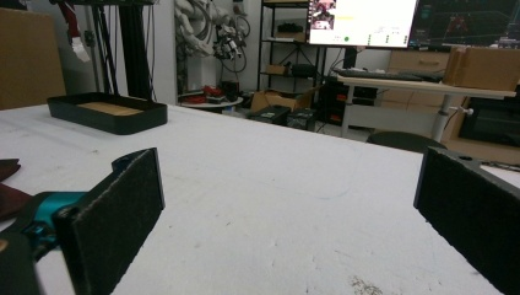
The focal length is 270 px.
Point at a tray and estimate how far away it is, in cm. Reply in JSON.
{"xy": [118, 122], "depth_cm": 38.3}
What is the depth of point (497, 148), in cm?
204.1
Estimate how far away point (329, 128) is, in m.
2.692
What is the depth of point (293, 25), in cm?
298.5
